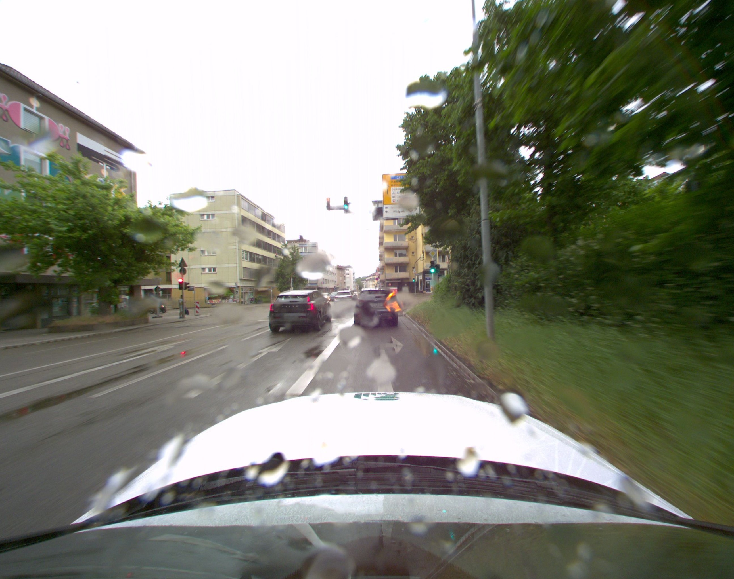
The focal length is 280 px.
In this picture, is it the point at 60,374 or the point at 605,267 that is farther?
the point at 60,374

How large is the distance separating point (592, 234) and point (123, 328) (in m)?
20.1

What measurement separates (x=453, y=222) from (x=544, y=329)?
7.07 m

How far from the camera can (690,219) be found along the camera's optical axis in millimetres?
2860

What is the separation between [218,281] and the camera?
153 feet

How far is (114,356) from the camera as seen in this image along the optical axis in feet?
23.1

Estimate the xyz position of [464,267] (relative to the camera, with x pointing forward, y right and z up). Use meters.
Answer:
(9.09, 3.24, 0.73)

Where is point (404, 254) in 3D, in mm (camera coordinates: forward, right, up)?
(56301, 7786, 7138)

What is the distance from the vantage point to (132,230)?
13.6m

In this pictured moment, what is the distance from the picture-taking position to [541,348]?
3767 mm

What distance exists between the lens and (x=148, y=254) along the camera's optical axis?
18.2m

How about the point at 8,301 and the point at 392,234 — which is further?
the point at 392,234

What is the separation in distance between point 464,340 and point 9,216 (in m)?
18.6

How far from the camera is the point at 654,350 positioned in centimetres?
311

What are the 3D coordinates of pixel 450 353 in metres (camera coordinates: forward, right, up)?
(6.13, 1.86, -1.41)

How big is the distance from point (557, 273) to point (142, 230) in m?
19.6

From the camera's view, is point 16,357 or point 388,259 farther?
point 388,259

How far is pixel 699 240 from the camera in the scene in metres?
3.32

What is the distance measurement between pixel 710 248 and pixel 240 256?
167 ft

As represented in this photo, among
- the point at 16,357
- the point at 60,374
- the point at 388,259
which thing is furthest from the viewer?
the point at 388,259

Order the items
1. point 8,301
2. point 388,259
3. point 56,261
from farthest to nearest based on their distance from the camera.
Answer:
1. point 388,259
2. point 8,301
3. point 56,261

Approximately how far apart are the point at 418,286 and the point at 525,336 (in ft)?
158

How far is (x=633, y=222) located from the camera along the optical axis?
4190 mm
